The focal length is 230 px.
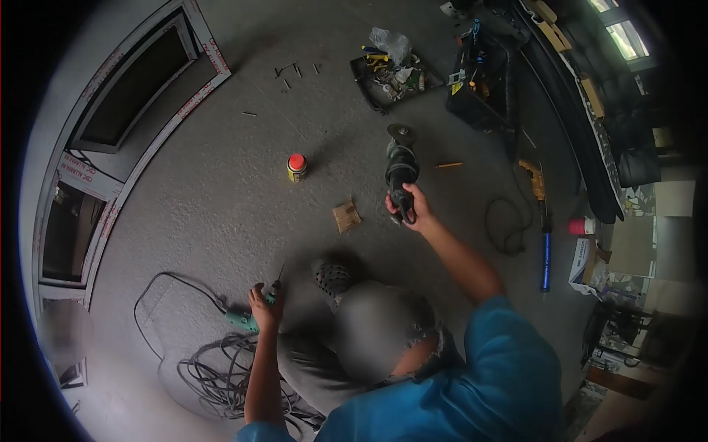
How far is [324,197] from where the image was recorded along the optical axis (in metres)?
0.683

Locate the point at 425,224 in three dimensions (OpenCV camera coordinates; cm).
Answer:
(13.7, -0.3, 51.2)

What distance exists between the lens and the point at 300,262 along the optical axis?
66.7cm

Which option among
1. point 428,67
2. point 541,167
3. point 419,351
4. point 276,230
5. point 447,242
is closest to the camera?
point 419,351

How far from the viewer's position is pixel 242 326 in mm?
581

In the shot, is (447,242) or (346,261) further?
(346,261)

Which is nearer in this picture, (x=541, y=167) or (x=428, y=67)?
(x=428, y=67)

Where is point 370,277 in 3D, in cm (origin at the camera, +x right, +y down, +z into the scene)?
(1.5, 17.1, 73.5)

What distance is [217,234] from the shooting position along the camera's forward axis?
0.590 metres

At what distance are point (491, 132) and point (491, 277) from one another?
811 mm

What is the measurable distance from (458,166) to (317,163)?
0.544 m

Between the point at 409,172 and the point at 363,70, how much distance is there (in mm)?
493

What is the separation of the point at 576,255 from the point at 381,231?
1720 mm

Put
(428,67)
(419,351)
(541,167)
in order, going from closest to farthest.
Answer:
(419,351) < (428,67) < (541,167)

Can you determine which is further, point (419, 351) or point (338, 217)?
point (338, 217)

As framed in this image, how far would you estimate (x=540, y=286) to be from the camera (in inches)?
40.50

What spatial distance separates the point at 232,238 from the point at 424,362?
62.2cm

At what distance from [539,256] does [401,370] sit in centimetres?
119.8

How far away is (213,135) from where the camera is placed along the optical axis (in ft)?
1.883

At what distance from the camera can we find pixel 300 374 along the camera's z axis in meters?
0.483

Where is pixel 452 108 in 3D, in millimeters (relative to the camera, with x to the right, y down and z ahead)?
(352, -476, 775)

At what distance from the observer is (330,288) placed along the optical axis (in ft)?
2.063

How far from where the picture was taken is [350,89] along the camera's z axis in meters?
0.702
